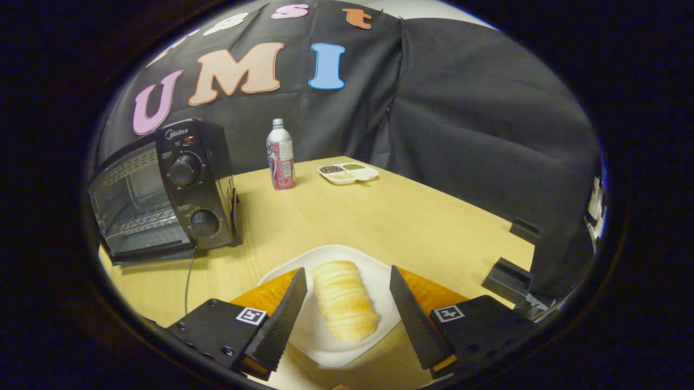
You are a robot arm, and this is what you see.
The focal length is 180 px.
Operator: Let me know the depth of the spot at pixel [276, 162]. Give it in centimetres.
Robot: 40.8 cm
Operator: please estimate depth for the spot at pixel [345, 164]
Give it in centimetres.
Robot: 59.0 cm
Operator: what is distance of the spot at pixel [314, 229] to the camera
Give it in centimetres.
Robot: 28.6 cm
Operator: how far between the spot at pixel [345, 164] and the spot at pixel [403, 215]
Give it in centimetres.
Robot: 33.3 cm
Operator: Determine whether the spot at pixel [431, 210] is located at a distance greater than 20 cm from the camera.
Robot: yes
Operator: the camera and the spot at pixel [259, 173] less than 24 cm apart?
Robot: no
